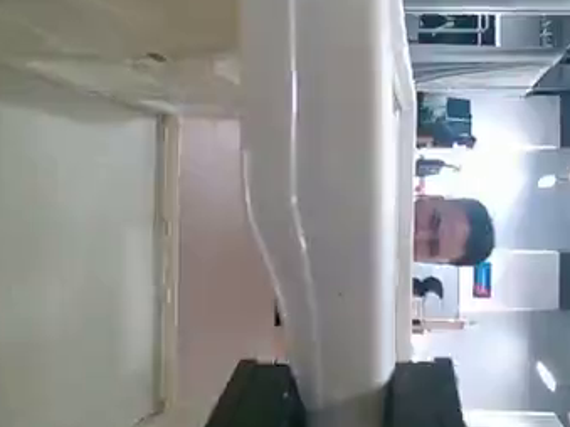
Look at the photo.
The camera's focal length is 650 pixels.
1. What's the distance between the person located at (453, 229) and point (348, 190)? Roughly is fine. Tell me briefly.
approx 148 centimetres
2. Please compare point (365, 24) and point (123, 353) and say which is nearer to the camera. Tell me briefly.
Pretty sure it's point (365, 24).
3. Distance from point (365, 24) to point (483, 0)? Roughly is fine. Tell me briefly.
They're about 107 centimetres apart.
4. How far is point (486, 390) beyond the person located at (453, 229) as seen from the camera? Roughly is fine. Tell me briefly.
My estimate is 510 centimetres.
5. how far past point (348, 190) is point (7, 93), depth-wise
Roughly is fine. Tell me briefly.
Close to 24 centimetres.
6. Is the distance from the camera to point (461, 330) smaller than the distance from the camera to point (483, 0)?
No.
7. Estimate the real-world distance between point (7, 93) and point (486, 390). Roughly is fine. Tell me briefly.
My estimate is 695 centimetres.
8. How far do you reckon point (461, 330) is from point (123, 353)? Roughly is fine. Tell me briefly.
663 centimetres
